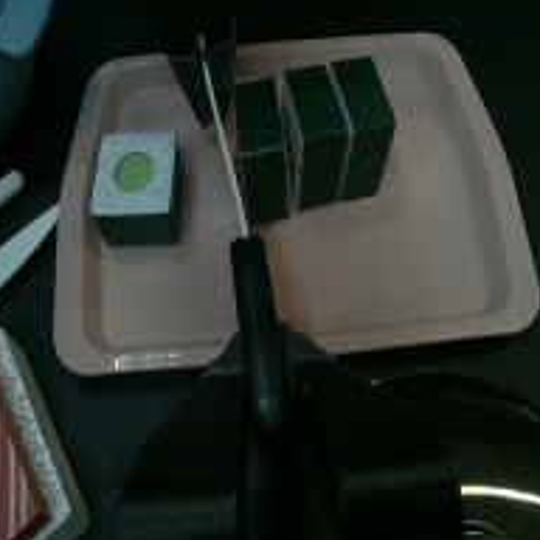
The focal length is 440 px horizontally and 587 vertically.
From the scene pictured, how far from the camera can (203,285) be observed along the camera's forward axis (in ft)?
0.751

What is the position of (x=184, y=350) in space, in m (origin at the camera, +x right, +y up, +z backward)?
(-0.040, -0.028, -0.202)

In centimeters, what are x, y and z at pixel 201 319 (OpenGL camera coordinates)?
(-3.5, -1.9, -22.0)

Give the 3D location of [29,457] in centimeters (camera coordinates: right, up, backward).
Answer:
(-9.5, -5.6, -16.9)

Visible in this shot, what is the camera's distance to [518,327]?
0.655 feet

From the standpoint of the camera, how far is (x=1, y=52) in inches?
9.16

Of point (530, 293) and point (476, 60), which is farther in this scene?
point (476, 60)

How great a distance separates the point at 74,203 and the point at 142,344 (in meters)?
0.077

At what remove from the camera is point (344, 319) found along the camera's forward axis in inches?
8.47

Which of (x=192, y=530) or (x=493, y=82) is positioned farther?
(x=493, y=82)

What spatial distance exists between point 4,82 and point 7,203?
51 mm

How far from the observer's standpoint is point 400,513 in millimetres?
72

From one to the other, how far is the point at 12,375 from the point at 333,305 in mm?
147

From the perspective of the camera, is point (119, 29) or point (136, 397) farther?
point (119, 29)

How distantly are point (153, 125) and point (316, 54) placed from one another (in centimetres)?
11.1

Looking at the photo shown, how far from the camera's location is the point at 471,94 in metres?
0.263

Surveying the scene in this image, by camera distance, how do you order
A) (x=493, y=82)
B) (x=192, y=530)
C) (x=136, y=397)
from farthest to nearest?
1. (x=493, y=82)
2. (x=136, y=397)
3. (x=192, y=530)

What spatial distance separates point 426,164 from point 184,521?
22.7 centimetres

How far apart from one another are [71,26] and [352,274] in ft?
0.856

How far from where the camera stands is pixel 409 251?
0.763 feet

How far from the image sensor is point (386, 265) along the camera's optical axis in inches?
9.01

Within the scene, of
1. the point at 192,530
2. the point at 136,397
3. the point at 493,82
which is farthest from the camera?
the point at 493,82

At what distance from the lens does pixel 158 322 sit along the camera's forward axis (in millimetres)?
221
